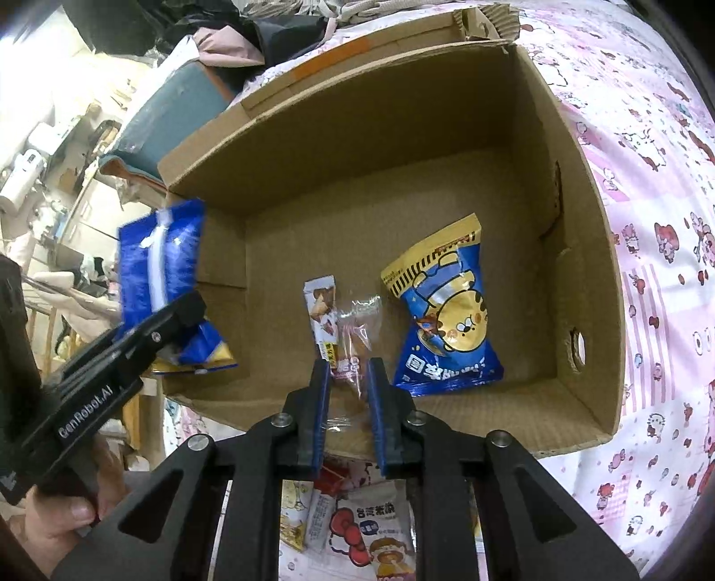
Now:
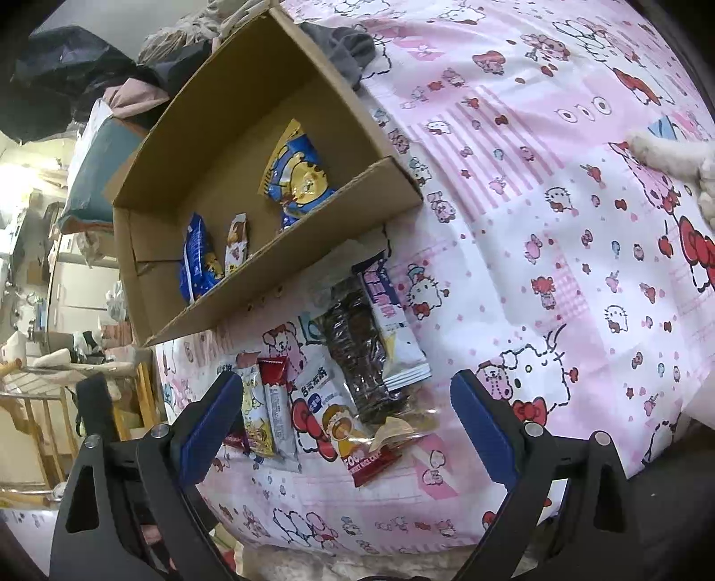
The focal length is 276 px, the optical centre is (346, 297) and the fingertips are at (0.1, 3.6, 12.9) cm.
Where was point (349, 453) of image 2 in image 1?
[387, 575]
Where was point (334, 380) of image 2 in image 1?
[400, 516]
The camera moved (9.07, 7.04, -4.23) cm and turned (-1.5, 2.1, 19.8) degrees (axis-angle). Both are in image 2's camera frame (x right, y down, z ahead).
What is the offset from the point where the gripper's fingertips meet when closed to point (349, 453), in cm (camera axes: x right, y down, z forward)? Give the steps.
In image 1: (387, 575)
Lens distortion: too large to triangulate
Depth: about 17.0 cm
Right of the camera: about 0.2 cm
Down from the camera: about 10.9 cm
From the fingertips = (right, down, depth) - fingertips = (0.2, 10.9, 17.0) - (0.1, 3.6, 12.9) = (0.1, 7.3, 4.1) cm
Between the fingers? no
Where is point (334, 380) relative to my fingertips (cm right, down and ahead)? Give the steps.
In image 1: (400, 516)
Lens distortion: too large to triangulate
Depth: about 19.1 cm
Right of the camera: about -0.8 cm
Down from the camera: about 5.9 cm
From the fingertips = (right, down, depth) - fingertips = (-0.8, 5.9, 19.1) - (0.1, 3.6, 12.9) = (-0.9, 2.3, 6.2) cm
Between the fingers? no
